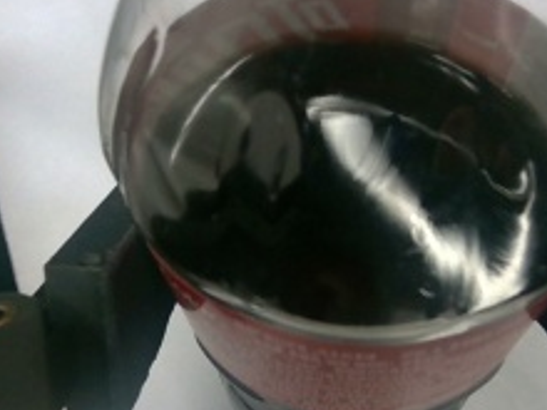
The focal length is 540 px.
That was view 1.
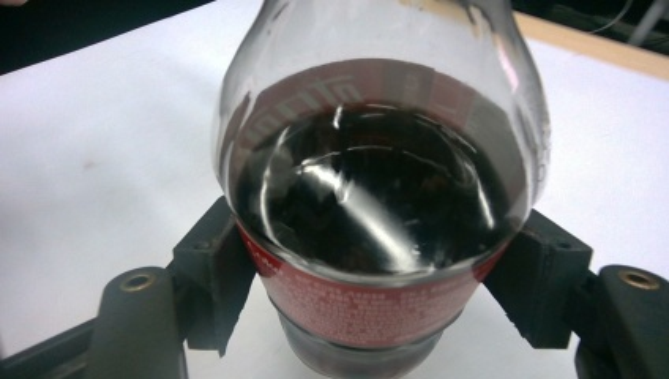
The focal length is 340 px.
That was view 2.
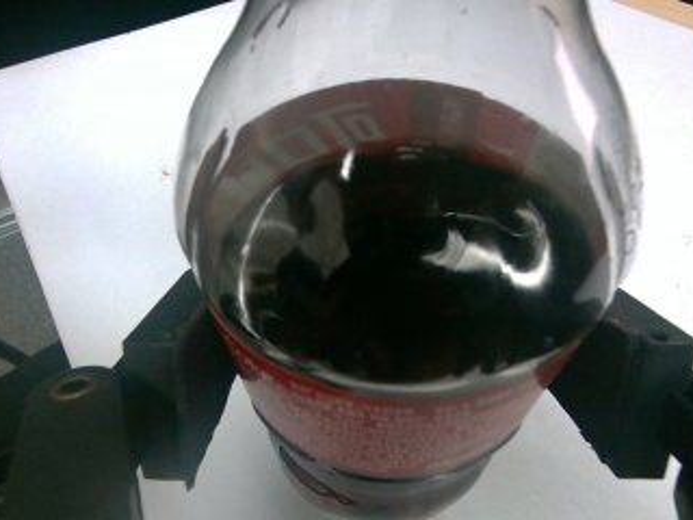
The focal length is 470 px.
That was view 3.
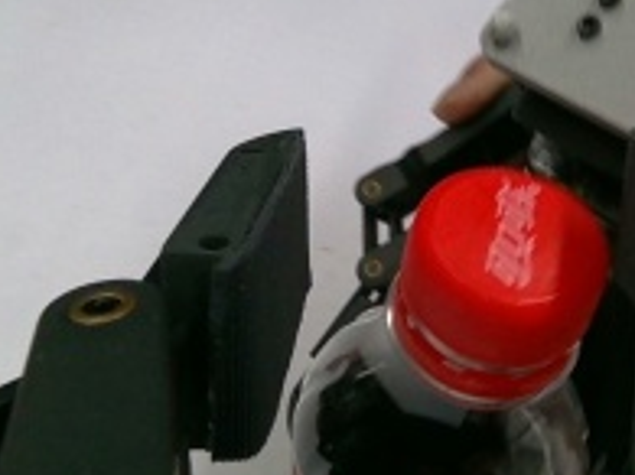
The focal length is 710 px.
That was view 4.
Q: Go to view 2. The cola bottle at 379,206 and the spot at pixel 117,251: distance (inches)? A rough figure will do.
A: 8 inches
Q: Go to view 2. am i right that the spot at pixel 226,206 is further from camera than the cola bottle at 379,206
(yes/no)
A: yes
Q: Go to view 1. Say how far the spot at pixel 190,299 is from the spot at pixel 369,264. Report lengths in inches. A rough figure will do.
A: 1 inch
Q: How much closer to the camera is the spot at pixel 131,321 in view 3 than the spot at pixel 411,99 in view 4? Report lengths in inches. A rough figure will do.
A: 8 inches
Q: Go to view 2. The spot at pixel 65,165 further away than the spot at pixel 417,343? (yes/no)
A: yes
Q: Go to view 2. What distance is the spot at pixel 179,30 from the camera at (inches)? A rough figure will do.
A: 16 inches
